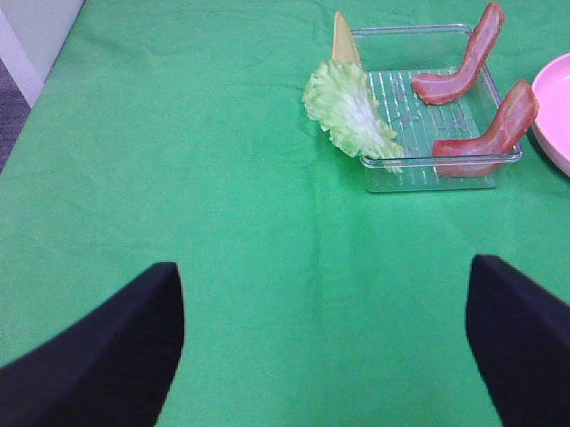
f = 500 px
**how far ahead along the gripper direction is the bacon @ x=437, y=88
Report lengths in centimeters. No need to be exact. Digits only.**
42

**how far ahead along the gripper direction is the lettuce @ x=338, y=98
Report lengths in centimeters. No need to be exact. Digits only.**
33

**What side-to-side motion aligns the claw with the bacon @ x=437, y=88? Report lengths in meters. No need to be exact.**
right by 0.13

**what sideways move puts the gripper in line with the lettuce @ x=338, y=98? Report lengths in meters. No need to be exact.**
right by 0.02

